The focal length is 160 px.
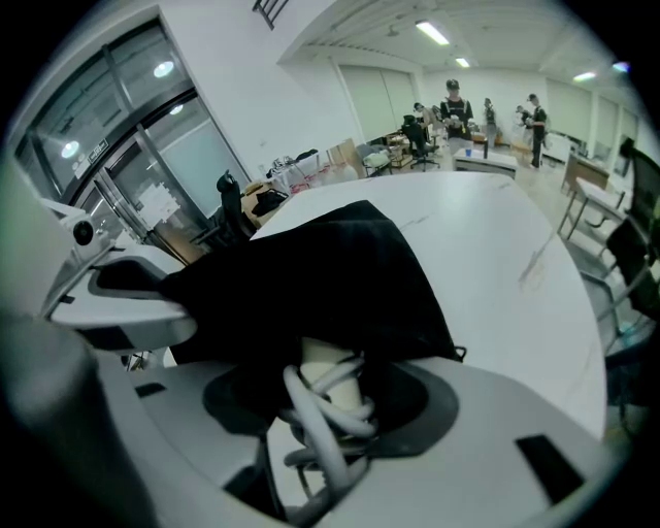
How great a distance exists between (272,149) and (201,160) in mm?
1046

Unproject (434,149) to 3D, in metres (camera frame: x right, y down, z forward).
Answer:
(2.135, -2.444, 2.428)

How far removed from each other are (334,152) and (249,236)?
198.5 centimetres

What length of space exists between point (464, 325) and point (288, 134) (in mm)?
2817

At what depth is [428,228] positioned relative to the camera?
0.23 metres

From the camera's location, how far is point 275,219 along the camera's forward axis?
475mm

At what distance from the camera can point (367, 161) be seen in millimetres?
2505

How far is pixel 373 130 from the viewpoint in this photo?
2.84 metres

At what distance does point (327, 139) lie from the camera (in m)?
2.27

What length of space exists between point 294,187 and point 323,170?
1.753ft

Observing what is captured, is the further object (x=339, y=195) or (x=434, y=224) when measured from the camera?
(x=339, y=195)

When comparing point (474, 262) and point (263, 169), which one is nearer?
point (474, 262)

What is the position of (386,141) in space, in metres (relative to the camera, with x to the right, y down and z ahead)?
(1.403, -3.219, 3.267)

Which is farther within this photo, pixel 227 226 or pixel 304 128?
pixel 304 128

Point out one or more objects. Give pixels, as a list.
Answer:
- cream hair dryer handle (326, 366)
- bag (310, 278)

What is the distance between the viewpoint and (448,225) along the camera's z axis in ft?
0.70

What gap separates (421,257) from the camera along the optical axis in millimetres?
196

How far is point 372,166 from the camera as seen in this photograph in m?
2.53
